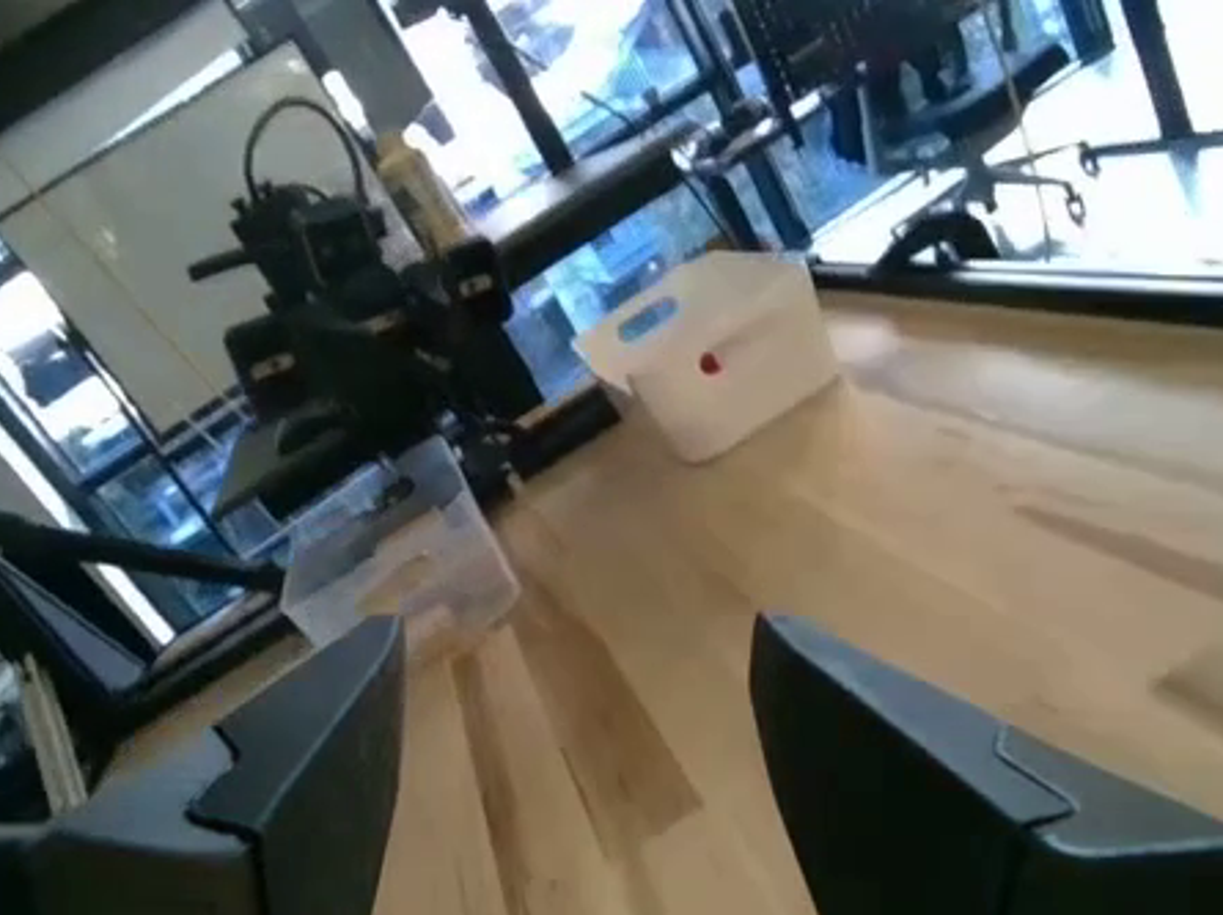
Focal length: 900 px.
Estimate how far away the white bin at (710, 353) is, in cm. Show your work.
True size ≈ 13.5 cm
Edge pixels: (636, 402), (812, 286)
Apparent size = √((812 − 636)² + (402 − 286)²) = 211 px
Distance from the camera = focal length × true size ÷ apparent size = 900 × 13.5 ÷ 211 = 57.6 cm
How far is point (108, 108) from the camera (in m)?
3.058
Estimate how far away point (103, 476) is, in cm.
353.8
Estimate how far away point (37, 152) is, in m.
3.085
